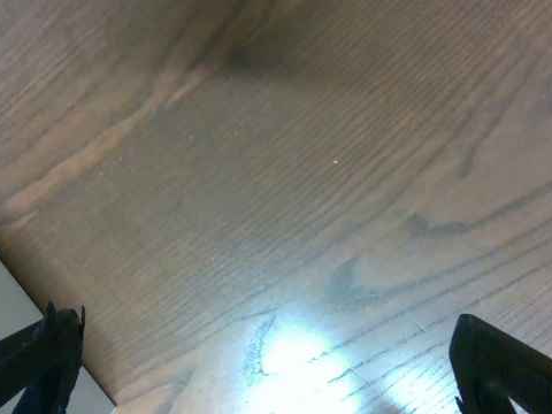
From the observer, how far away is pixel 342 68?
282 millimetres

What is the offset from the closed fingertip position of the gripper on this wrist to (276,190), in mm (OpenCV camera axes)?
(3, -47, 196)

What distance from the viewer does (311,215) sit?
29.0 centimetres

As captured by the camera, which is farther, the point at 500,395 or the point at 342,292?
the point at 342,292

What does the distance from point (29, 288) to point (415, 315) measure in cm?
31.7

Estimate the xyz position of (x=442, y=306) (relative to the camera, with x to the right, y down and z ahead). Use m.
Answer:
(0.127, 0.076, 0.288)

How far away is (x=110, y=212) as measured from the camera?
0.30 m

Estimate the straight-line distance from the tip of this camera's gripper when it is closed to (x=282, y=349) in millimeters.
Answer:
217

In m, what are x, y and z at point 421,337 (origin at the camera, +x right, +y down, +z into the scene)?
(0.112, 0.101, 0.290)

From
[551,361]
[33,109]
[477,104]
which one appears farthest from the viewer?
[33,109]

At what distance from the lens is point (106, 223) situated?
30.1cm

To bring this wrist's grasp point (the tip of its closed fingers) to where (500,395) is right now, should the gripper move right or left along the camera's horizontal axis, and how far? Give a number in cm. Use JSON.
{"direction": "right", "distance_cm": 5.3}

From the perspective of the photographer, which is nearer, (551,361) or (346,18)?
(551,361)

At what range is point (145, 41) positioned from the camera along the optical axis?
290 millimetres

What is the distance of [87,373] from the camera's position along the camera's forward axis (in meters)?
0.31

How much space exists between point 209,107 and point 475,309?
10.08 inches

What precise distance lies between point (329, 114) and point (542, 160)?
0.16 meters

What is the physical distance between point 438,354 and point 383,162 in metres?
0.15

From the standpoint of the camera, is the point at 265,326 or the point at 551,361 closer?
the point at 551,361

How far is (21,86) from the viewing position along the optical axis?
11.78 inches

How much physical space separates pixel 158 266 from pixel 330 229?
14.1 centimetres

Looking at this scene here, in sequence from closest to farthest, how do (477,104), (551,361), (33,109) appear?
1. (551,361)
2. (477,104)
3. (33,109)

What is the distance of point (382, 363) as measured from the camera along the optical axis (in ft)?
0.96

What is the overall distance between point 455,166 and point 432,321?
0.12 metres

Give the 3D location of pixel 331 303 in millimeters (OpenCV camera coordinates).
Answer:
(43, 75, 293)

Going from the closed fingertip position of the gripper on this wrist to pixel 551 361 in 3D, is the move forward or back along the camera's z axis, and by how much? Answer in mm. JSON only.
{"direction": "back", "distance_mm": 24}

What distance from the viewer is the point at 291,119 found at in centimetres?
28.7
